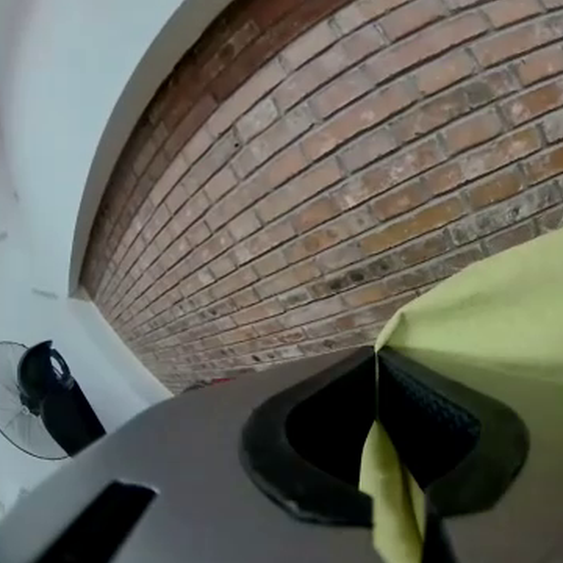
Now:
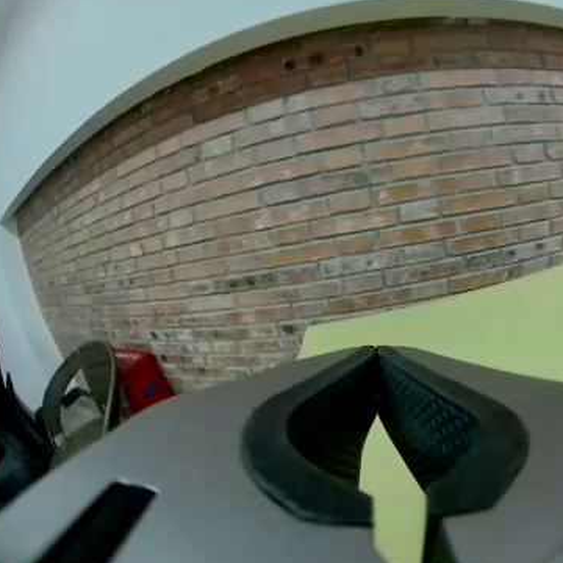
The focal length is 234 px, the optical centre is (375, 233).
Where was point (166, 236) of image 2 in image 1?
[234, 252]
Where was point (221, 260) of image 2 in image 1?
[311, 260]
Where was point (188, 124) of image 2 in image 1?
[210, 108]
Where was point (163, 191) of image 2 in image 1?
[211, 201]
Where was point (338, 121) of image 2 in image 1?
[419, 22]
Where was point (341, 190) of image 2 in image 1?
[456, 117]
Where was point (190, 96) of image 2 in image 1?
[199, 74]
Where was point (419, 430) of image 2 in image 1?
on the gripper
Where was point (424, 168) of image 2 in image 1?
[558, 61]
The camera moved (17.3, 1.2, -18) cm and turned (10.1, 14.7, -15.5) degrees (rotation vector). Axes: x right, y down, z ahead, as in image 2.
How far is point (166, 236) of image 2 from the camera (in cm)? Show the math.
In image 1: (234, 252)
Lens distortion: too large to triangulate
Depth ≈ 64.4 cm
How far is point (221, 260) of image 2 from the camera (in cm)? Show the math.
In image 1: (311, 260)
Lens distortion: too large to triangulate
Depth ≈ 66.3 cm
